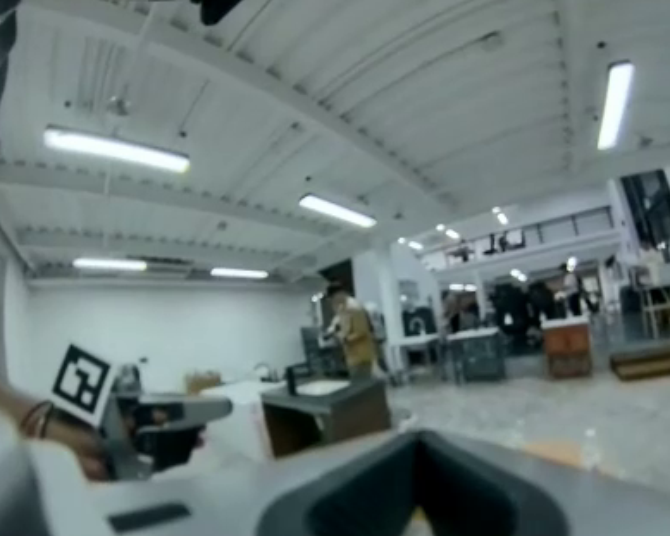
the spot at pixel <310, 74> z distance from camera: 180.2 cm
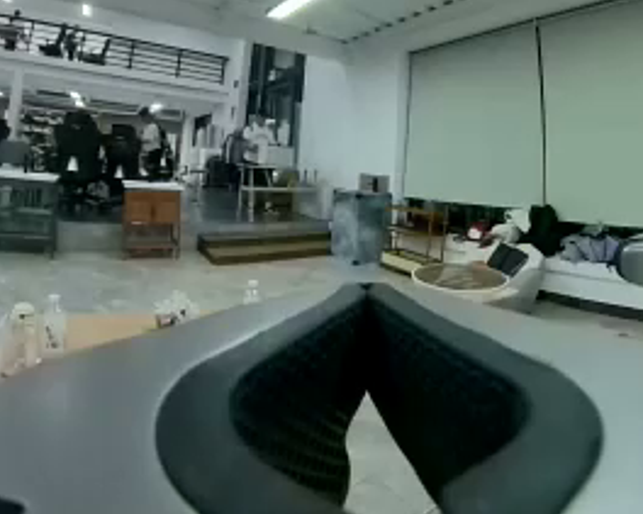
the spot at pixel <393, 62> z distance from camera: 405.0 cm
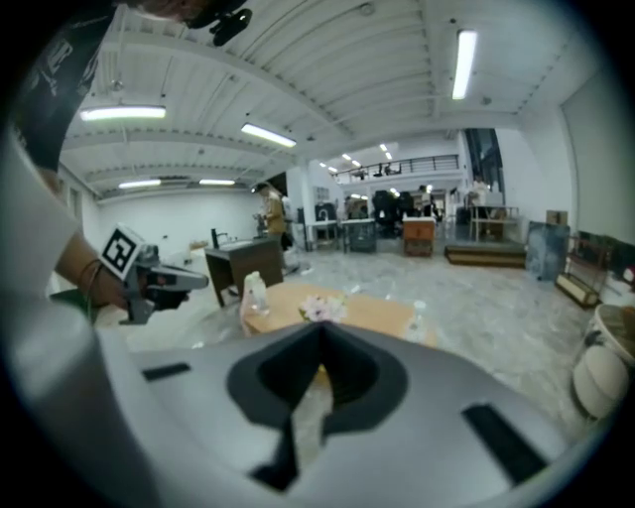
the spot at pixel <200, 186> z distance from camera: 438.7 cm
